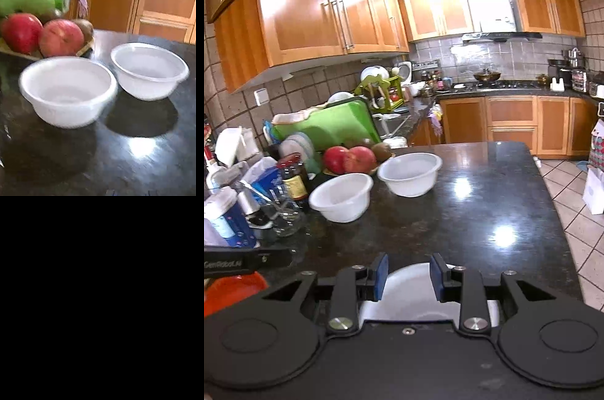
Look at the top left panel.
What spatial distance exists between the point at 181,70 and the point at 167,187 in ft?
0.67

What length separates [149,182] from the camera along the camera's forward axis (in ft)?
1.02

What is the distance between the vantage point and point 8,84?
45.5cm

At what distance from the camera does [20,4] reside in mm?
637

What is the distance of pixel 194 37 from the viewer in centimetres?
261.4

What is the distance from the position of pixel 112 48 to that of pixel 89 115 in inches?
11.23

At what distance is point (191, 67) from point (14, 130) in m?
0.39

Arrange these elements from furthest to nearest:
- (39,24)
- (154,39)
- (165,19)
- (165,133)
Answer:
(165,19)
(154,39)
(39,24)
(165,133)

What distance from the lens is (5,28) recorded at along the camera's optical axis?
1.614ft

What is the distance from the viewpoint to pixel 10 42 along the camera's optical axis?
0.49 metres

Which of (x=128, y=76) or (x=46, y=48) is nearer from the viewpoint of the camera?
(x=128, y=76)

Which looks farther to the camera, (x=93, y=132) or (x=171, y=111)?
(x=171, y=111)

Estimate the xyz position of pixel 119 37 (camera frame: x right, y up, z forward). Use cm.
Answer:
(4.9, 14.9, 65.0)

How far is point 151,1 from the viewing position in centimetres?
244.1

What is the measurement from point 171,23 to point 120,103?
2346 mm

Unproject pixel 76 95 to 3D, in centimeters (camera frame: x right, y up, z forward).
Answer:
(-3.3, 0.4, 41.8)

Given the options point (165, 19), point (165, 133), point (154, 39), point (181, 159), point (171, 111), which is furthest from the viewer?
point (165, 19)

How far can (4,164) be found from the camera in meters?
0.32

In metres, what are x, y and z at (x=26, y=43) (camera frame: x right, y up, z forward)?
(-0.135, 0.104, 0.492)

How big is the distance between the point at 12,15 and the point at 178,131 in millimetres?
373

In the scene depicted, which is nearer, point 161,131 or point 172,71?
point 161,131

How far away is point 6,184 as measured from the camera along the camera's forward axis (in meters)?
0.29

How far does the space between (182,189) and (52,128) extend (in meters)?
0.19
